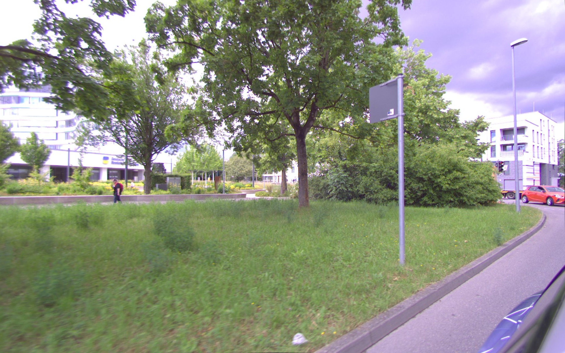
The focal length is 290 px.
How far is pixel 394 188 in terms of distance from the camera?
1737cm

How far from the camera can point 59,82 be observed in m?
5.54

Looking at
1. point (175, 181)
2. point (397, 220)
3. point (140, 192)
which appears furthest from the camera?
point (175, 181)

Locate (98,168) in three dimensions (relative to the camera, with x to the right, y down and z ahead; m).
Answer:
(-35.96, -0.96, 58.28)

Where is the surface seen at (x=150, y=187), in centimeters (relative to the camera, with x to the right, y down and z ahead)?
(-970, 106, 2204)

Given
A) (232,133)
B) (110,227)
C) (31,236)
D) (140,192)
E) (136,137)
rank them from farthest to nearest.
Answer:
(140,192), (136,137), (232,133), (110,227), (31,236)

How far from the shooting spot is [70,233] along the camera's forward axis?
22.8 ft

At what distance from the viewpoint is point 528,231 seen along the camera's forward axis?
8.04 meters

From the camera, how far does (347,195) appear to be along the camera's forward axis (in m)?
18.4

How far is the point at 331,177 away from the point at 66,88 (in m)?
15.1

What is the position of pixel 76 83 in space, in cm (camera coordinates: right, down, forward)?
(-379, -161, 547)

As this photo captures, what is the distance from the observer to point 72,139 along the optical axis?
760 inches

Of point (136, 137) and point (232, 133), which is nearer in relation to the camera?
point (232, 133)

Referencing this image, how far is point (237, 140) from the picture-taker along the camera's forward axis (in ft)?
49.8

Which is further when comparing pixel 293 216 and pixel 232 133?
pixel 232 133

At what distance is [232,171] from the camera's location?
56221mm

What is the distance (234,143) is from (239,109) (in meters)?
3.53

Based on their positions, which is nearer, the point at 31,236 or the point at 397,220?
the point at 31,236

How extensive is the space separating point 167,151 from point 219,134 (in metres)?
4.93

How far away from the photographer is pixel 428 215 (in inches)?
401

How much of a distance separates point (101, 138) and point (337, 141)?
52.6 ft

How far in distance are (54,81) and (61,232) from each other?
3.78m

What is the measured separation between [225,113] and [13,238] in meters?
8.08
